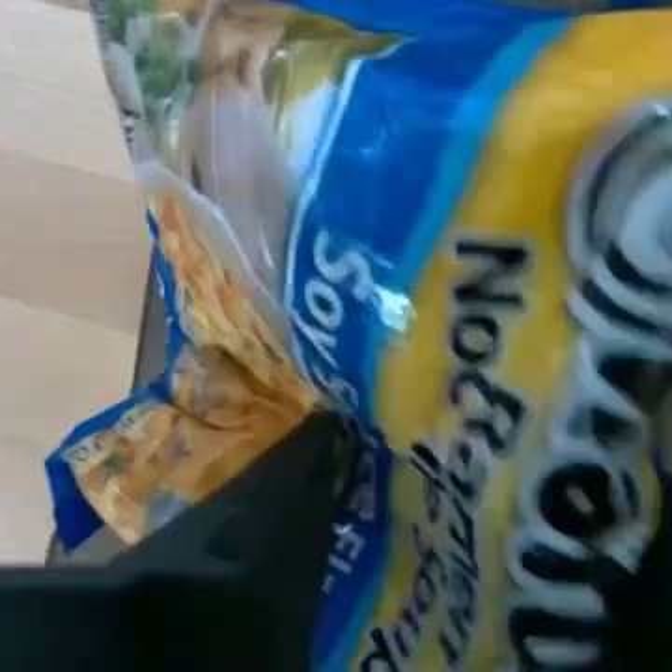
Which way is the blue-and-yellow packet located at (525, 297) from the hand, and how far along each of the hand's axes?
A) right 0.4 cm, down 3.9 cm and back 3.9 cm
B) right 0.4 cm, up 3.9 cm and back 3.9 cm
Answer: B)
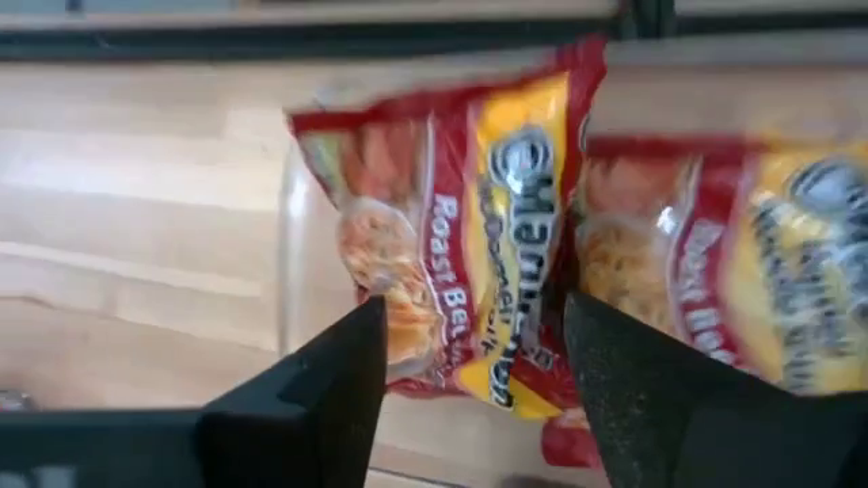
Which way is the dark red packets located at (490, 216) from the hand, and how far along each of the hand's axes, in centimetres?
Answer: right 0.9 cm, up 1.2 cm and forward 4.9 cm
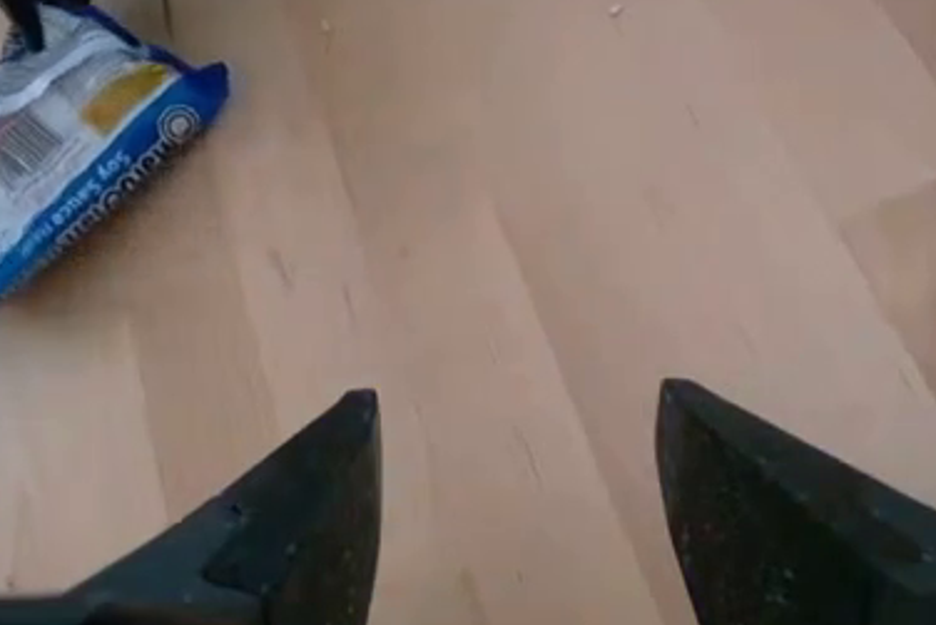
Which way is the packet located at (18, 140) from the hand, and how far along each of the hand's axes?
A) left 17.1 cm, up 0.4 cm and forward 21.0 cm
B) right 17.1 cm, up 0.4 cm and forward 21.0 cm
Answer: A)
